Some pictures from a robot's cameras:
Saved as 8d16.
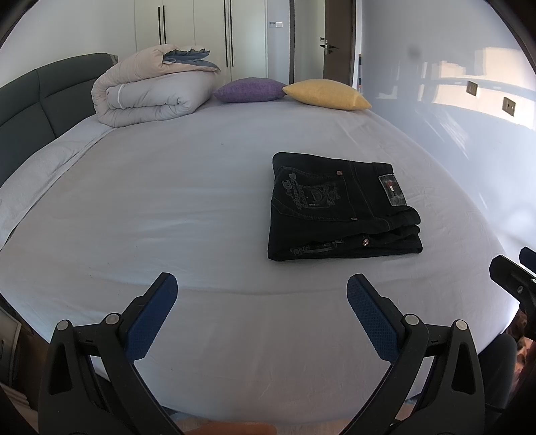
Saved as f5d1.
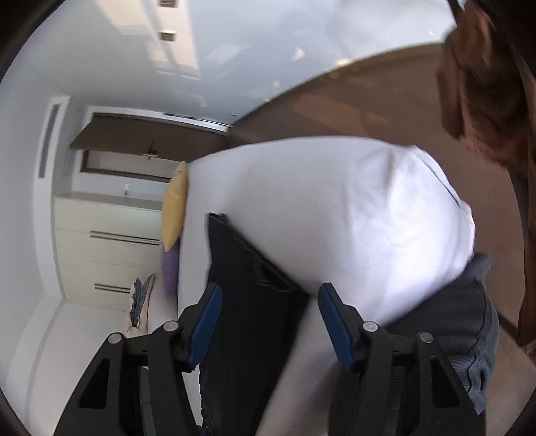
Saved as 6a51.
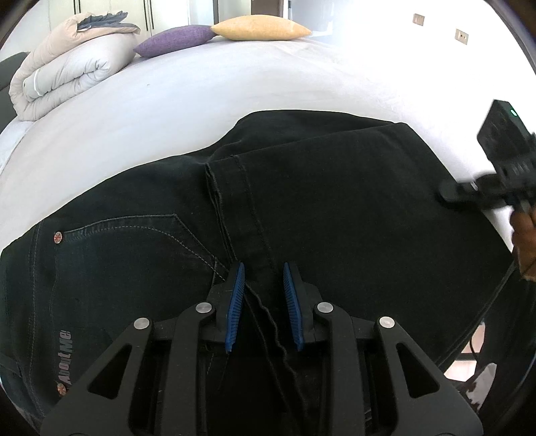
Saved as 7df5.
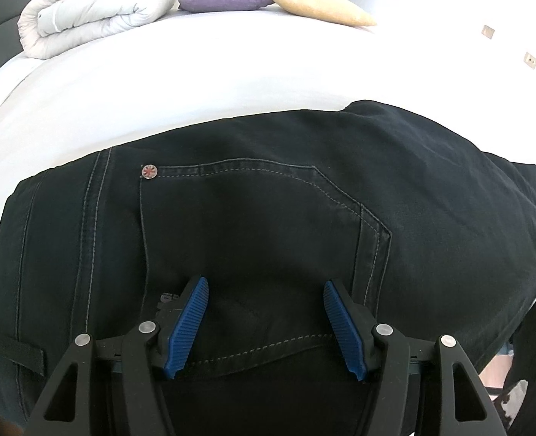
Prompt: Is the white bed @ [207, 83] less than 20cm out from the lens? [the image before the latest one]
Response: Nope

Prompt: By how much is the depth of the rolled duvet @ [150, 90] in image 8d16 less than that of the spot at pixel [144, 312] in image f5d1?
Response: 35.7cm

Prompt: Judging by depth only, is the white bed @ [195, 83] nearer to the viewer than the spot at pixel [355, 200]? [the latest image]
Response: Nope

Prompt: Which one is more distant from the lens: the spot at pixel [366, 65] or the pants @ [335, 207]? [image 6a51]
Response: The spot at pixel [366, 65]

